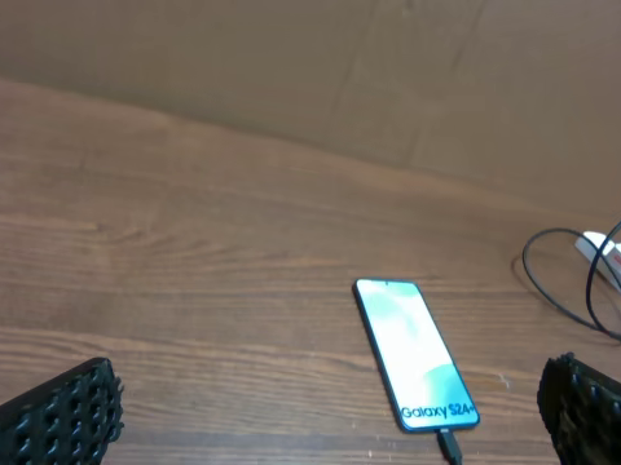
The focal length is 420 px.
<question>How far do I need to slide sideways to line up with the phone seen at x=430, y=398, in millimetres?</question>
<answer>right by 91</answer>
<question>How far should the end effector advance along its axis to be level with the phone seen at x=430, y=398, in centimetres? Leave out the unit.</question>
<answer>18.2</answer>
